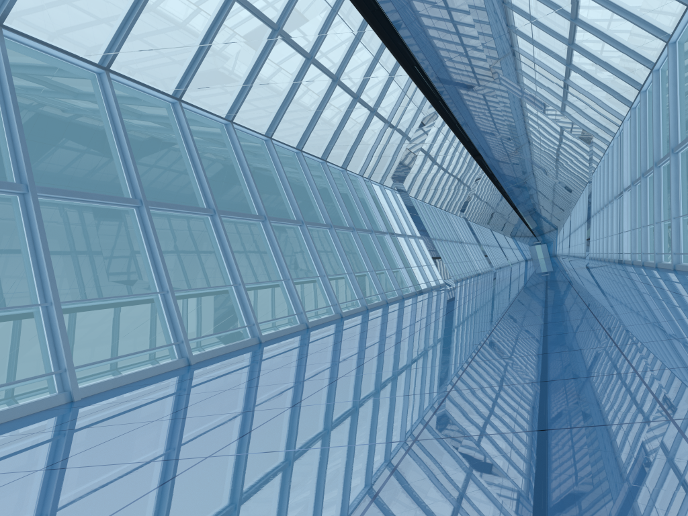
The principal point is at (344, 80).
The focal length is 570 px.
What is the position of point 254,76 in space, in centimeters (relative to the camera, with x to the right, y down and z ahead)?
(-144, -7, 923)

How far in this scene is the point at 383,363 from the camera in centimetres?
477

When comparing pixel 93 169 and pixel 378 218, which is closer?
pixel 378 218

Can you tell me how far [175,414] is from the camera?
3.93m

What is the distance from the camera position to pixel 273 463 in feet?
7.91

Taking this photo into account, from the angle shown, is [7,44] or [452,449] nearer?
[452,449]

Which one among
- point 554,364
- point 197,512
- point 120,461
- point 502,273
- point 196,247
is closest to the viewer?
point 197,512

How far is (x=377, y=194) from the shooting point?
22.0m

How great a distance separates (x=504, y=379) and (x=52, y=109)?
51903 mm

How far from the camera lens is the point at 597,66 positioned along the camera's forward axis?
39.2 feet

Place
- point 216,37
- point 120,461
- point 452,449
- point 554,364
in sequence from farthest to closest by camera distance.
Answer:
point 216,37, point 554,364, point 120,461, point 452,449

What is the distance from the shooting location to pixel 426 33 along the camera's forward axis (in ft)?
24.9

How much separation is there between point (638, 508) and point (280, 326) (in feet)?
107

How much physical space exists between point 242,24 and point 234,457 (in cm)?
512

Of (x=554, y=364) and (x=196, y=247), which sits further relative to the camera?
(x=196, y=247)

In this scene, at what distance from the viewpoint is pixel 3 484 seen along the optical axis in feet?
9.15

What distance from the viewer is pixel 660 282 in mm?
8547

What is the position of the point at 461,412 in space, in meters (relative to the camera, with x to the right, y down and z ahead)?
(0.57, 1.62, 2.77)

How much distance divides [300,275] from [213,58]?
2546 centimetres

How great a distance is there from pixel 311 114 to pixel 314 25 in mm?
5004

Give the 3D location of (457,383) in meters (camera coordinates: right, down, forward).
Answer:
(0.69, 1.84, 3.46)

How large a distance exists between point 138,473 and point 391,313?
31.0 feet

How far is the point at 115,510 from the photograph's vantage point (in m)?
2.14
